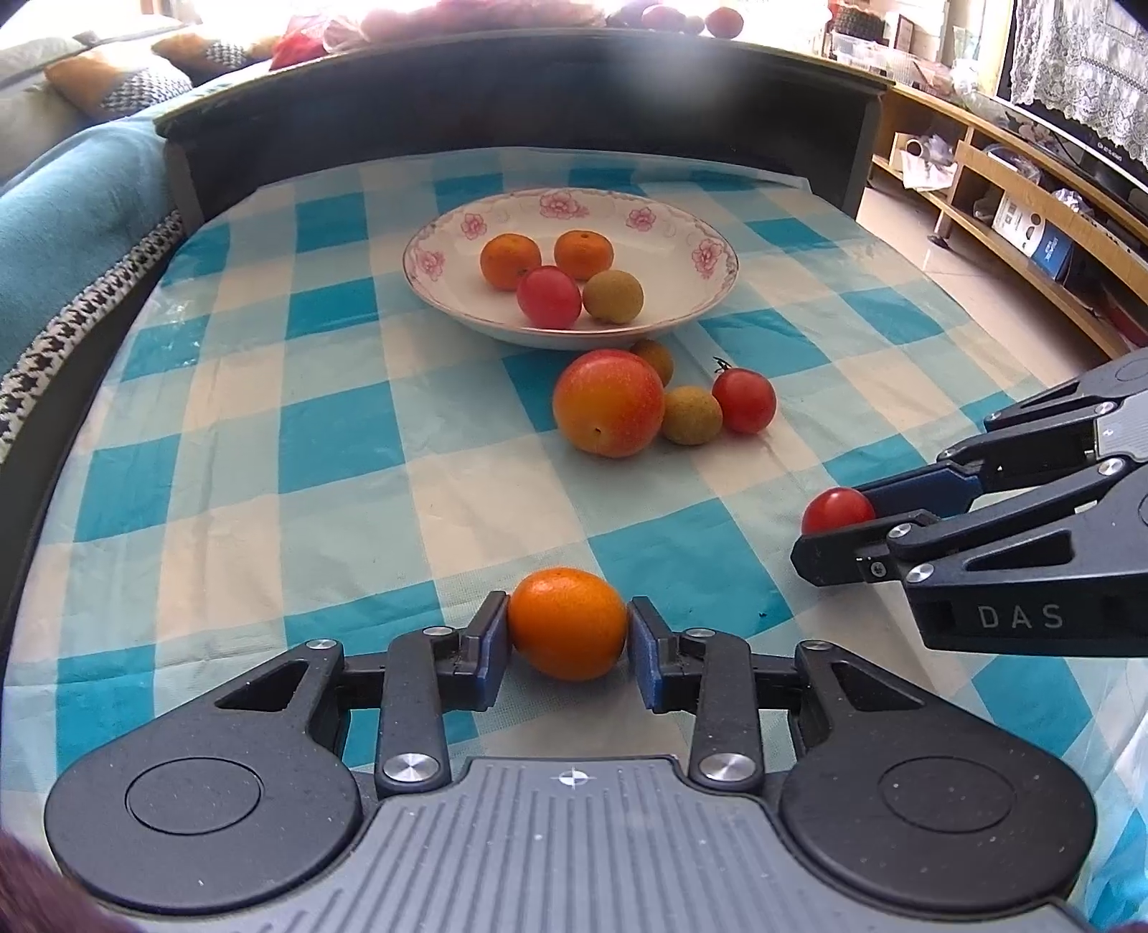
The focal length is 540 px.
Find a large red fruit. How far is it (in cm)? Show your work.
Pixel: (608, 396)
Edges: (554, 390), (663, 414)
Apparent size = sqrt((663 - 554)^2 + (414 - 390)^2) = 112 px
Physical size: about 4.2 cm
Depth = focal length * physical size / apparent size = 540 * 4.2 / 112 = 20.2 cm
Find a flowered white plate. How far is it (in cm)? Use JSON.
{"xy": [683, 263], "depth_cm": 30.2}
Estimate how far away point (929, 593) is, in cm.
9.7
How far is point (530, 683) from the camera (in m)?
0.16
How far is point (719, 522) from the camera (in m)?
0.20
